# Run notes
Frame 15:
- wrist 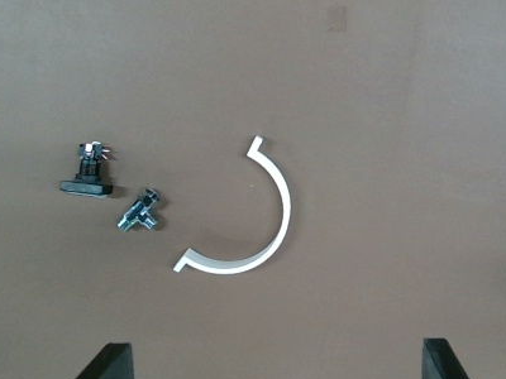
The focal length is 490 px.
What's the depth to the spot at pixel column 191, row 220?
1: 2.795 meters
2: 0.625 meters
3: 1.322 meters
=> 2
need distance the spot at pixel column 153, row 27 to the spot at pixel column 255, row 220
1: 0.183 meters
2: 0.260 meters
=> 2
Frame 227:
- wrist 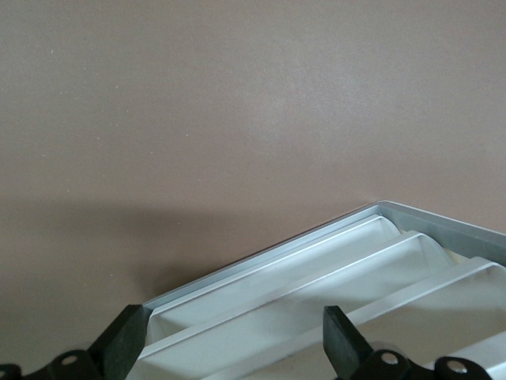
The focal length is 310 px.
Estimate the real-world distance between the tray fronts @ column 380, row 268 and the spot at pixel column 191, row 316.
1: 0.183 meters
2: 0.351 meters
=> 1
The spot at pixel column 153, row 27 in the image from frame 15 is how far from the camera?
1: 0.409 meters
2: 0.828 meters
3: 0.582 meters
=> 3
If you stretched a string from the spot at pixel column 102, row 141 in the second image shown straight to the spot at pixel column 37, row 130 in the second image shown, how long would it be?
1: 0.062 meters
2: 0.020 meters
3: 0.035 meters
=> 1
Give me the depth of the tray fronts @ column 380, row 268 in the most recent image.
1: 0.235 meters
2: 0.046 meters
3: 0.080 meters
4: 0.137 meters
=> 1
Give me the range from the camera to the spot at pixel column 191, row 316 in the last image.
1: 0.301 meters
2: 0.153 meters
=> 1
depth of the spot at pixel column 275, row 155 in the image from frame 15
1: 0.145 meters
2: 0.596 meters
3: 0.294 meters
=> 2
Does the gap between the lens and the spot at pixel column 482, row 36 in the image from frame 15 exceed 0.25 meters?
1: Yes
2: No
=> 1
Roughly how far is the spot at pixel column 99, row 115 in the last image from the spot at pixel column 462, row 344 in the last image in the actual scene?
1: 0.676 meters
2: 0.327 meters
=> 2
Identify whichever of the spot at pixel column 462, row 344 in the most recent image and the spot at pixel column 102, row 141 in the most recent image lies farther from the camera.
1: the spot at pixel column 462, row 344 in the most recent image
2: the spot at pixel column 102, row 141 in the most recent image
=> 2
